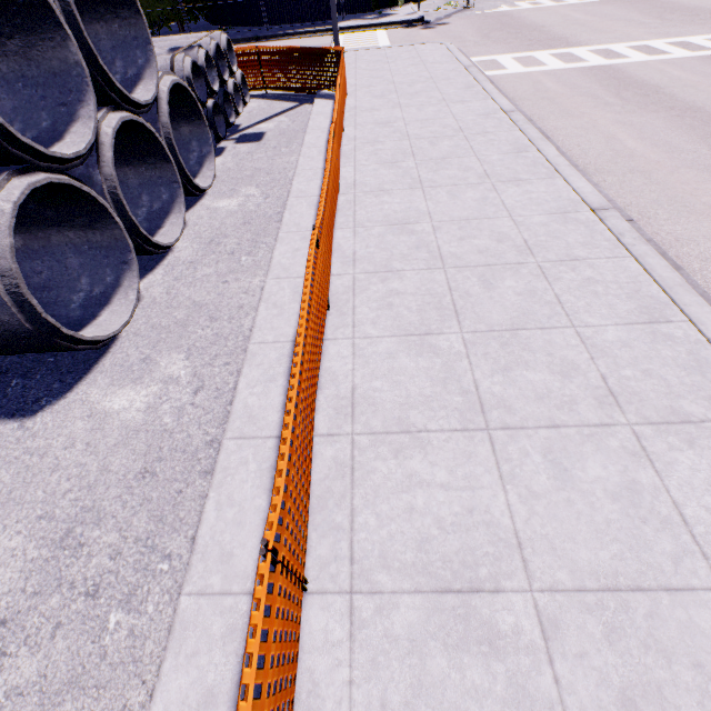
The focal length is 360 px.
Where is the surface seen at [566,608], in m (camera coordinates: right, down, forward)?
(1.41, 1.69, 2.38)

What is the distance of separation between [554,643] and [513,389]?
1.99 m

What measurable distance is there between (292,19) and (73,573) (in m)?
32.7

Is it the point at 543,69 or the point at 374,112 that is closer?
the point at 374,112

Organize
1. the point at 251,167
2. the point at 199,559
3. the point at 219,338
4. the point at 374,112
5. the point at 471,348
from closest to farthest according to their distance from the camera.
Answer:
the point at 199,559 < the point at 471,348 < the point at 219,338 < the point at 251,167 < the point at 374,112

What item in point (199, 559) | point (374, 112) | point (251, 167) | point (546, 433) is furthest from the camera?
point (374, 112)

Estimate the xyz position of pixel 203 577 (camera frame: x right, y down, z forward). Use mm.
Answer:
(-1137, 1662, 2666)

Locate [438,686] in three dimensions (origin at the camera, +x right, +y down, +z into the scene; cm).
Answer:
(51, 203, 218)

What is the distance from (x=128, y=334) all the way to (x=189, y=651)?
378 centimetres

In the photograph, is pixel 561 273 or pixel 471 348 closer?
pixel 471 348

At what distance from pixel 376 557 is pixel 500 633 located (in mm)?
916

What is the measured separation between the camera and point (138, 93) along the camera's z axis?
18.9 feet

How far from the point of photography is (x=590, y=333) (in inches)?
155

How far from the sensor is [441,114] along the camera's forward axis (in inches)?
360

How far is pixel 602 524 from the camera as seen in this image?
106 inches

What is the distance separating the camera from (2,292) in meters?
3.35

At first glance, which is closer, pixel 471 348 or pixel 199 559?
pixel 199 559

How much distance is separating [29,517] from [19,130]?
4.67m

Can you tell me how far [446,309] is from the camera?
14.4 ft

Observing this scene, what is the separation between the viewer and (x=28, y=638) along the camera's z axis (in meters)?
2.62

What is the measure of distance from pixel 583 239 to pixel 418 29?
22.0 metres

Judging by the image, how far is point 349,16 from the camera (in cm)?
2372

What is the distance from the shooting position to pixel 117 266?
5.11 metres
